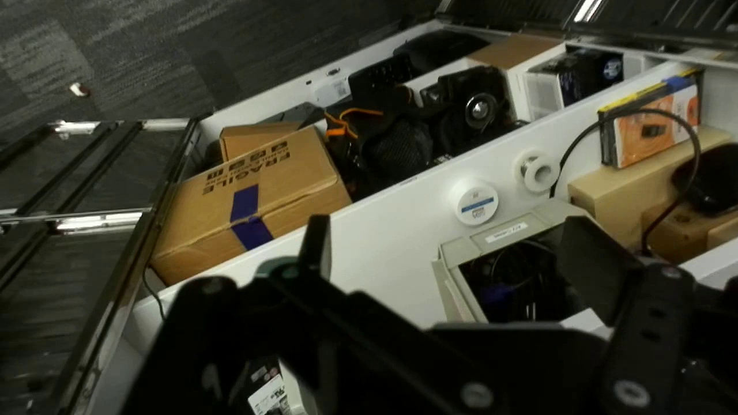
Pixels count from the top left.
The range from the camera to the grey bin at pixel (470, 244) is 61.1 cm.
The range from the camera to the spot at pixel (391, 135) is 78.0 cm.
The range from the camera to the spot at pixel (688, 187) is 58.4 cm.
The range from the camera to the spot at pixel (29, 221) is 69.0 cm.
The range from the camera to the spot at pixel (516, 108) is 83.7 cm.
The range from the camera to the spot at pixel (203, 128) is 128.2 cm.
